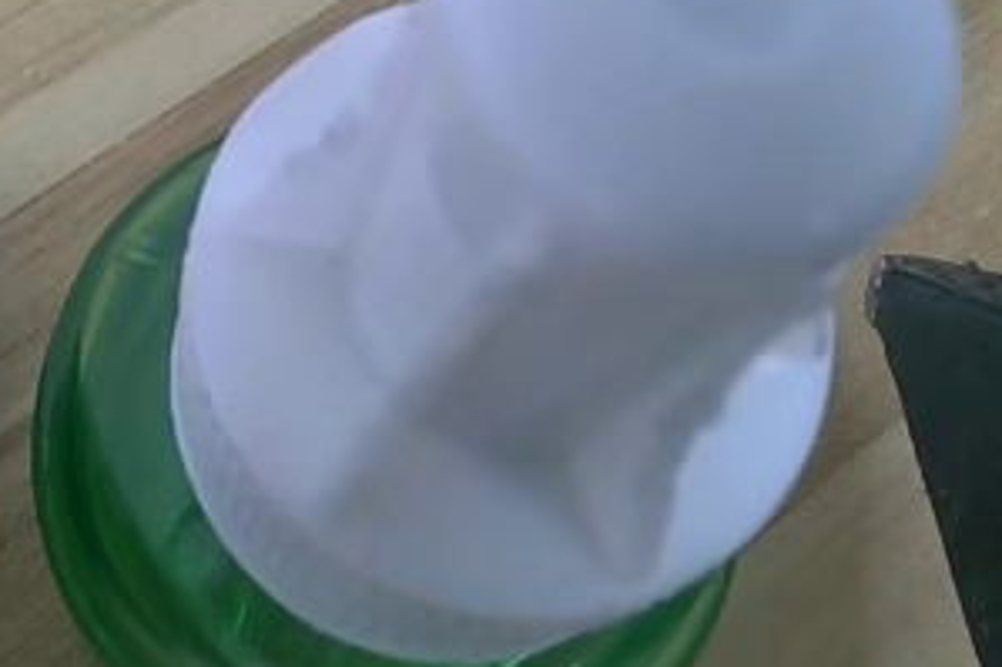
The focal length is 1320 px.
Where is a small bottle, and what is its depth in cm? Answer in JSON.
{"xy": [433, 387], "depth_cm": 5.9}
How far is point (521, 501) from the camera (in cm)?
6.2
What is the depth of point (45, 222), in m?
0.12
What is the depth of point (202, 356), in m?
0.07
